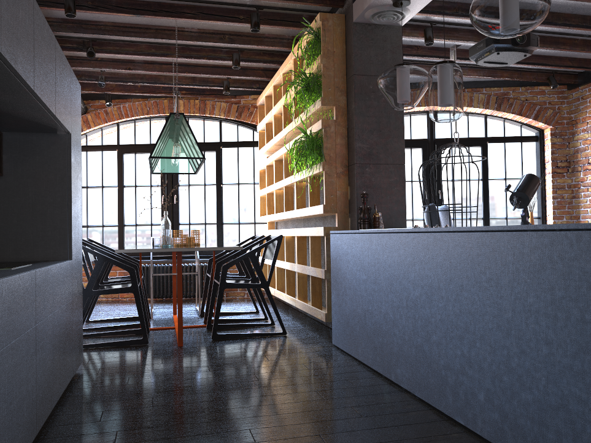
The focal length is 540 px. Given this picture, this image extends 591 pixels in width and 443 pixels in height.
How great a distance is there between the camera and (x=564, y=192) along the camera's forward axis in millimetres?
6827

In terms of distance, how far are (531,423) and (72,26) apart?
15.3 feet

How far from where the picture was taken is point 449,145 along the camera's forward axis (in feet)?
18.4

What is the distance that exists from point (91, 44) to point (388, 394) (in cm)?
429

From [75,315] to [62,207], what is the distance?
0.63 meters

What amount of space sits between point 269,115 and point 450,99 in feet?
10.9

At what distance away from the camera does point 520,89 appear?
6.90 metres

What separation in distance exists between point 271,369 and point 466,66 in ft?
14.8

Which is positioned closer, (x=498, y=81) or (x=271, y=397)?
(x=271, y=397)

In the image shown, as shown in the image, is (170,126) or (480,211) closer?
(170,126)

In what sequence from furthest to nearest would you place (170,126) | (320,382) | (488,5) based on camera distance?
(170,126) > (320,382) > (488,5)

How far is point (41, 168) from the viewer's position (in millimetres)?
3078

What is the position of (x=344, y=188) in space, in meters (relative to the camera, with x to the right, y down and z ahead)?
(0.38, -0.26, 4.20)

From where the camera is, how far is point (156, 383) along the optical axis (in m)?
3.07

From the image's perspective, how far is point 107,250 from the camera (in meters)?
4.87

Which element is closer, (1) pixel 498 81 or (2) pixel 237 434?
(2) pixel 237 434

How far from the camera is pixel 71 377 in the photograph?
3.03 metres

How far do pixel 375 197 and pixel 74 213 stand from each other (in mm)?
2105

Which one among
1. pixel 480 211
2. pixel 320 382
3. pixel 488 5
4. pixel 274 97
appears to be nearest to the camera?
pixel 488 5

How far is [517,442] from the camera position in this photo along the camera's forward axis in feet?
6.28

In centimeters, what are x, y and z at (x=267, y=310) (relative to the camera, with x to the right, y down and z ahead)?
(-25, 80, 489)

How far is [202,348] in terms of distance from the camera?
397cm

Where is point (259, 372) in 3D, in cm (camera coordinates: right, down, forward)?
(-22, 90, 327)
